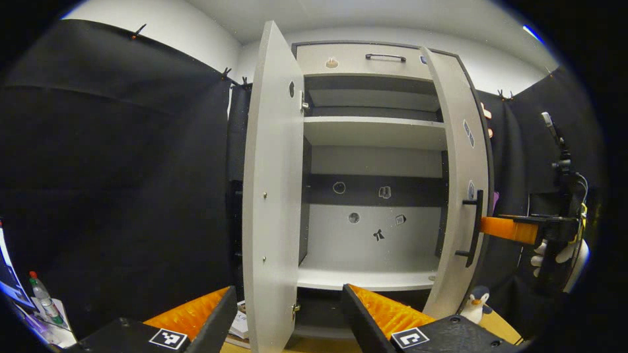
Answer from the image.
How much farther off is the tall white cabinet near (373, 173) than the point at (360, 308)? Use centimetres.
Roughly 60.0 cm.
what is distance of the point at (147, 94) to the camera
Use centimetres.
The camera is 58.5 cm from the point at (147, 94).
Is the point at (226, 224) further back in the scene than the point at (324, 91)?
yes
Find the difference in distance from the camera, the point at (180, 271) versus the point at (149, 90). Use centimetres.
by 12.3 cm
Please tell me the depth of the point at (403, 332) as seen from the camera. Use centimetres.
Approximately 6.5 cm.
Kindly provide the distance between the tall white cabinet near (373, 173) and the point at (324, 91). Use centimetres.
Looks like 33.9 cm.
